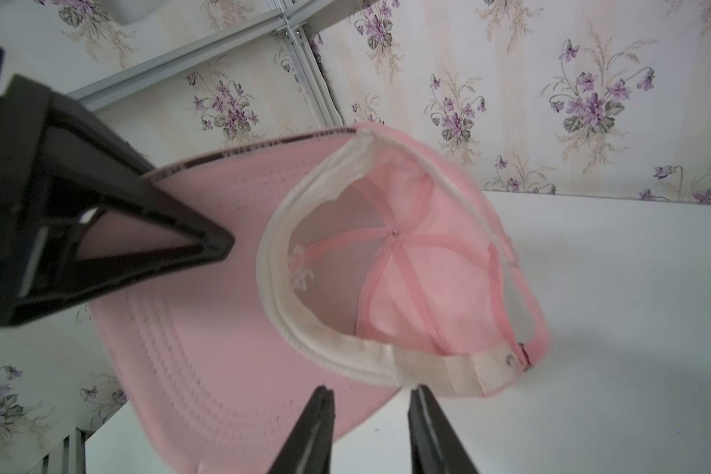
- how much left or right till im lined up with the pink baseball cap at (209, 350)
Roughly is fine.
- Left: 0.09m
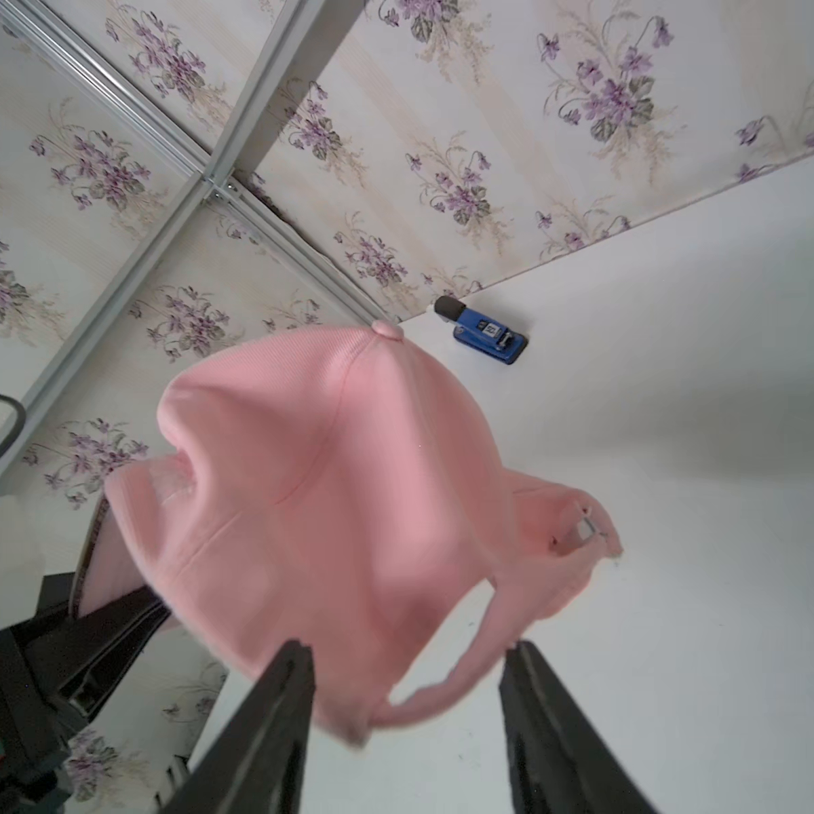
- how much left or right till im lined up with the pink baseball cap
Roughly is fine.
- Left: 0.04m
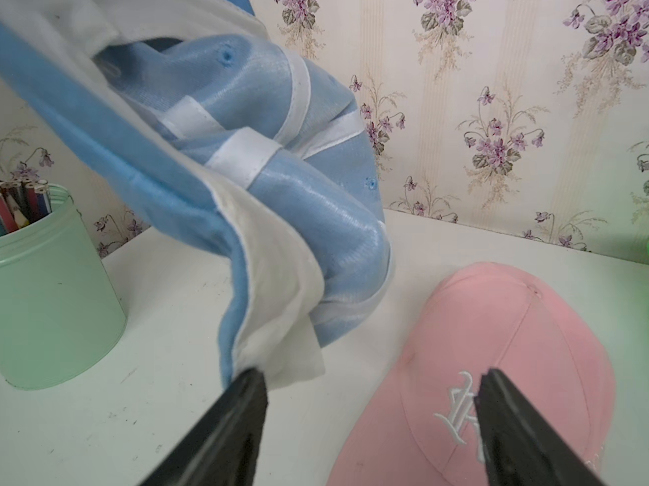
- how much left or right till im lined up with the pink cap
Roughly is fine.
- Right: 0.10m
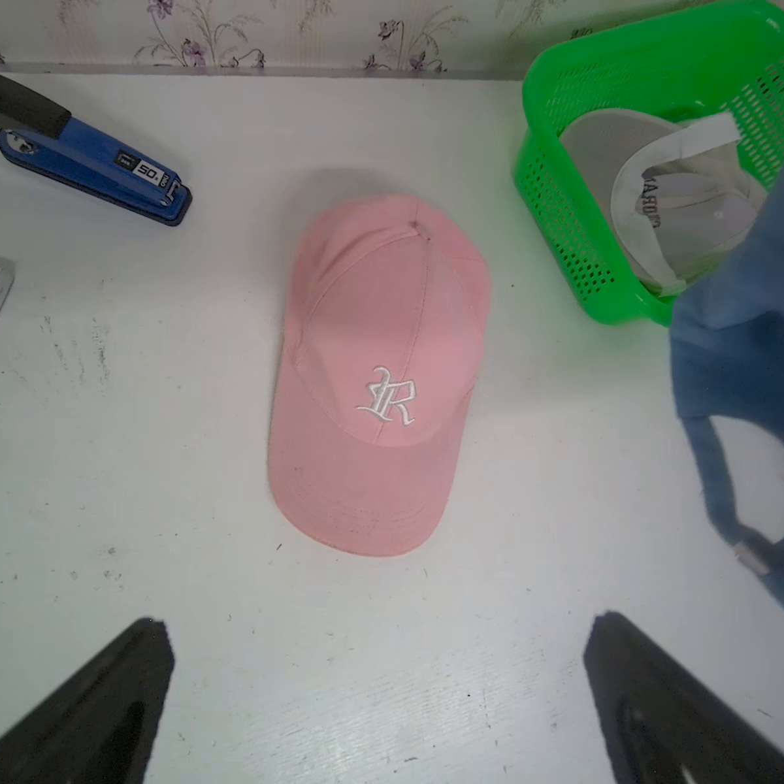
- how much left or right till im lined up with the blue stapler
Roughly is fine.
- Left: 0.26m
